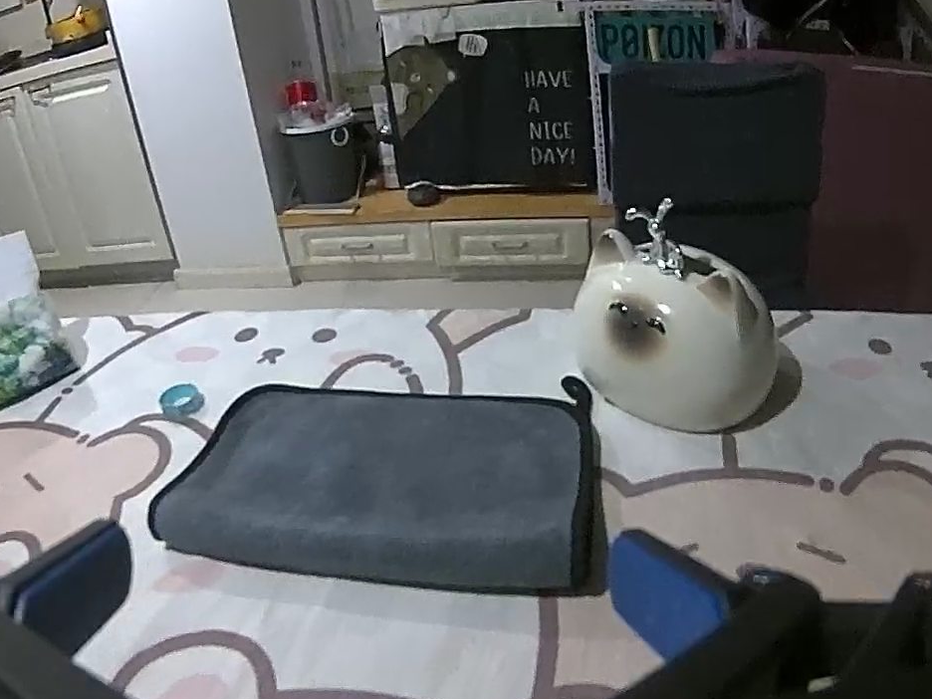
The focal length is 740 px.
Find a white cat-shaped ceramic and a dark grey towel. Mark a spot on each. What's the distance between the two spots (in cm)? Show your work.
White cat-shaped ceramic: at (673, 330), depth ≈ 49.7 cm
Dark grey towel: at (447, 492), depth ≈ 50.5 cm
Difference in the image plane ≈ 19.8 cm
Depth difference = 50.5 - 49.7 = 0.8 cm
Distance = √(difference in the image plane² + depth difference²) = √(19.8² + 0.8²) = 19.8 cm
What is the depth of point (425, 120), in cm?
219.1
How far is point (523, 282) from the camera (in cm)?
227.4
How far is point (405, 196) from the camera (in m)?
2.358
